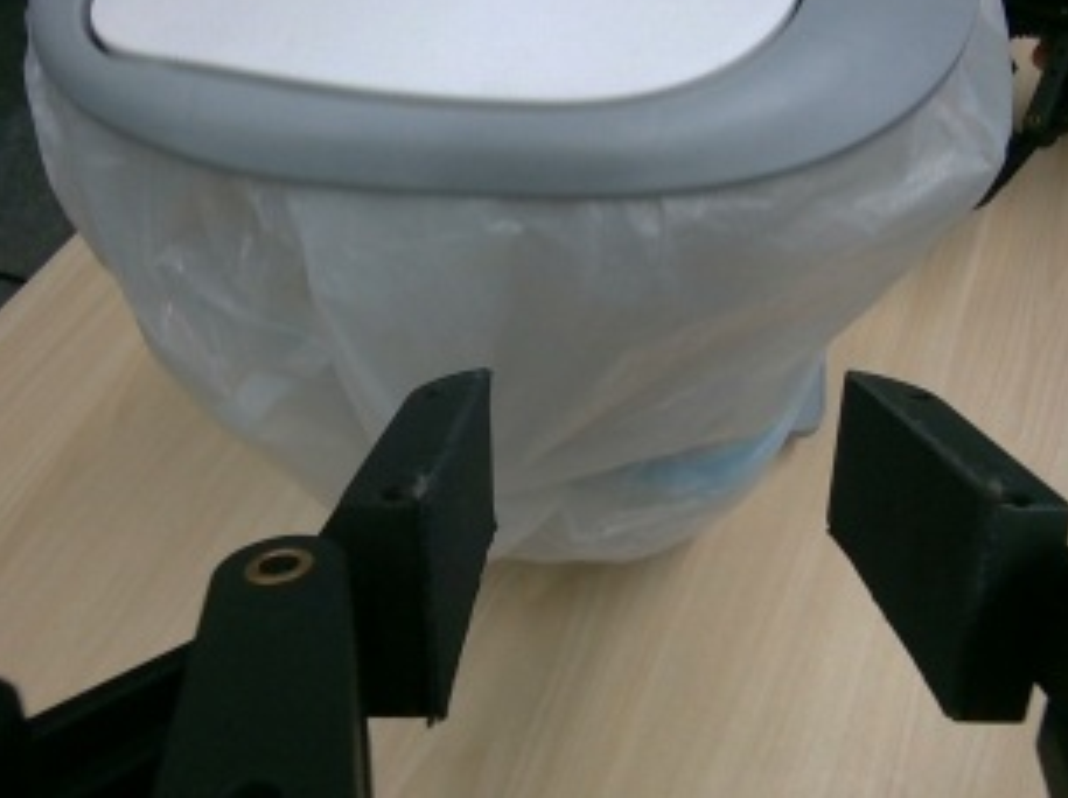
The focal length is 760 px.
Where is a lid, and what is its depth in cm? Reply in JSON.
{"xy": [491, 29], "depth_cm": 14.7}
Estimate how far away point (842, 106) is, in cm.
14.1
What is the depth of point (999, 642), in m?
0.074
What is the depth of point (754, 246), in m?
0.150
